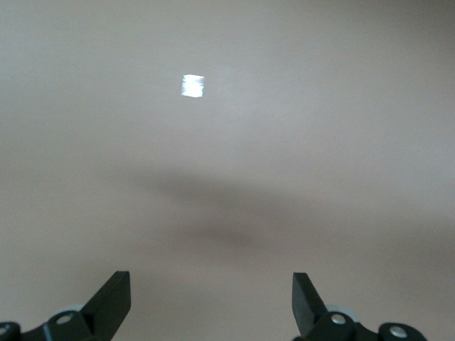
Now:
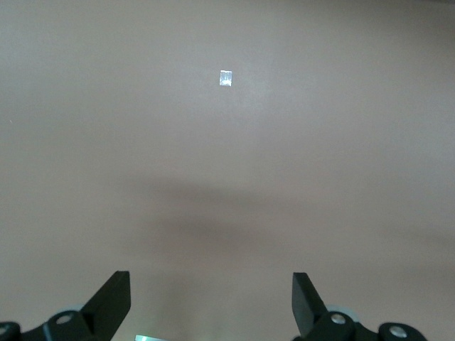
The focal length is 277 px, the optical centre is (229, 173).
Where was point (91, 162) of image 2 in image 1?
[0, 194]
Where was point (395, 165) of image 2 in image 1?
[418, 223]
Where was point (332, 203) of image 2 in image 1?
[329, 269]
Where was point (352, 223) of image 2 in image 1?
[354, 296]
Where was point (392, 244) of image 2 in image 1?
hidden
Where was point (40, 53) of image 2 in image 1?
out of view
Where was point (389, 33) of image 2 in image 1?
[422, 44]
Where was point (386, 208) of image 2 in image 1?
[401, 279]
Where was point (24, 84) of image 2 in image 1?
out of view
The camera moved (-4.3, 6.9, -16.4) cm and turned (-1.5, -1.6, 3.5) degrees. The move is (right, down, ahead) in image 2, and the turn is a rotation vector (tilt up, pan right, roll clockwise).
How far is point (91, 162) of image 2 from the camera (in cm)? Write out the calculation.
In image 1: (0, 194)
Lens distortion: small
With the camera's turn undone = (0, 194) rotated by (1.5, 1.6, -3.5) degrees = (15, 200)
Disparity in x = 15 − 91 = -76 px
Pixels from centre = 15 − 229 = -214 px
Depth = (focal length × move right − pixels from centre × move ahead) ÷ disparity = (277 × (-4.3) − (-214) × (-16.4)) ÷ (-76) = (-1191.1 − 3509.6) ÷ (-76) = -4700.7 ÷ (-76) = 61.9 cm
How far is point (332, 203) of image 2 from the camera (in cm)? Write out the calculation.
In image 1: (329, 269)
Lens distortion: small
With the camera's turn undone = (329, 269) rotated by (1.5, 1.6, -3.5) degrees = (342, 255)
Disparity in y = 255 − 203 = 52 px
Pixels from centre = 255 − 173 = 82 px
Depth = (focal length × move down − pixels from centre × move ahead) ÷ disparity = (277 × 6.9 − 82 × (-16.4)) ÷ 52 = (1911.3 − (-1344.8)) ÷ 52 = 3256.1 ÷ 52 = 62.6 cm
